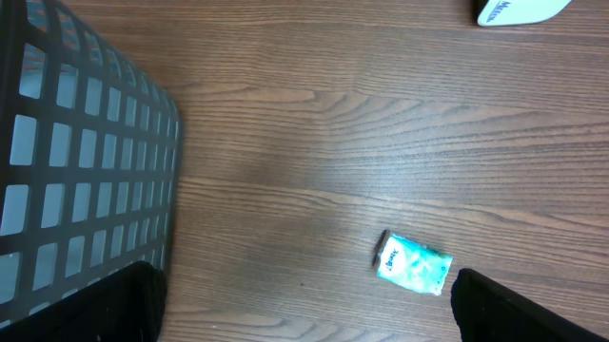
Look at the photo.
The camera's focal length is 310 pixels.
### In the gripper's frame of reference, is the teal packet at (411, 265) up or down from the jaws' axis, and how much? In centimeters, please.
Down by 17.2 cm.

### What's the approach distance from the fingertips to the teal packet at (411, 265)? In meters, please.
0.192 m.

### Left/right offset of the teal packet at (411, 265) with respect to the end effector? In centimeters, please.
Right by 11.7 cm.

